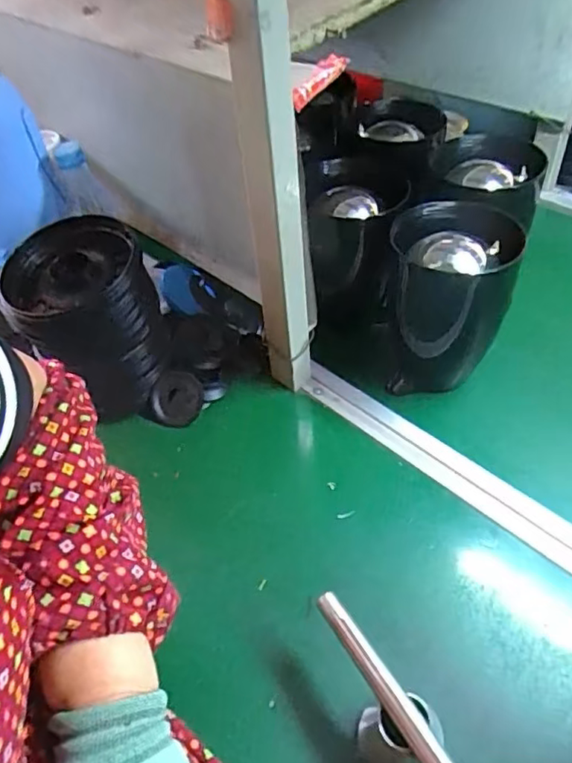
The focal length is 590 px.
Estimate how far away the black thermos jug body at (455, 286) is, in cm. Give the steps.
Edges: (450, 200), (450, 391)
Actual span ~ 20.9 cm
Apparent span = 391 - 200 = 191 px
Distance from the camera = focal length * actual span / apparent span = 590 * 20.9 / 191 = 64.6 cm
